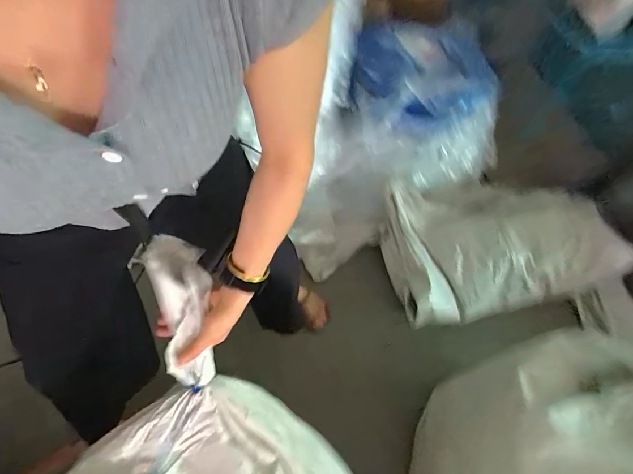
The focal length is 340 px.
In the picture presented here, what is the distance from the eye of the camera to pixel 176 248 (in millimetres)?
496

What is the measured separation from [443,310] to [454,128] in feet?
2.021

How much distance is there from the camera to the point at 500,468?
2.464 feet

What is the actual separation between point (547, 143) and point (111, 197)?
1.303m

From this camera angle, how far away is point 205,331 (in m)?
0.491

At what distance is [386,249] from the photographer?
47.50 inches

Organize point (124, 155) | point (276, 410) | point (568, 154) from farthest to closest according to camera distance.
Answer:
point (568, 154) → point (276, 410) → point (124, 155)

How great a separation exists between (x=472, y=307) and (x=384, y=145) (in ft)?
2.025

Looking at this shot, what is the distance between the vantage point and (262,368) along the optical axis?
3.838ft

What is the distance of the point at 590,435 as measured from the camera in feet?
2.099

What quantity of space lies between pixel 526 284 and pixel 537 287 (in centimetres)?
3.5

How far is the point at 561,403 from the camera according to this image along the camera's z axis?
705 millimetres

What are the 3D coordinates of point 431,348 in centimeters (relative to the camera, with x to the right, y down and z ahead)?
(35.9, 34.8, 104.6)

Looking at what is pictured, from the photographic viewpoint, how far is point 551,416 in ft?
2.294

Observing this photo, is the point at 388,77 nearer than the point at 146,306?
No

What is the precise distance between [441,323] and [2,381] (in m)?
1.237

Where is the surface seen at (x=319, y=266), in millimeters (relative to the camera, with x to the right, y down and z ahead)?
(9, 107, 1213)

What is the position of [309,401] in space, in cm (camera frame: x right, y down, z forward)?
(-2.1, 53.7, 109.3)

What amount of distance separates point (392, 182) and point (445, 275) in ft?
1.229

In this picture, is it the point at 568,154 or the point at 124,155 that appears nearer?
the point at 124,155

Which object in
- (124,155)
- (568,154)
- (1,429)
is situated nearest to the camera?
(124,155)

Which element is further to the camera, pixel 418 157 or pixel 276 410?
pixel 418 157

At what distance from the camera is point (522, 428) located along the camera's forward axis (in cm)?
74.1
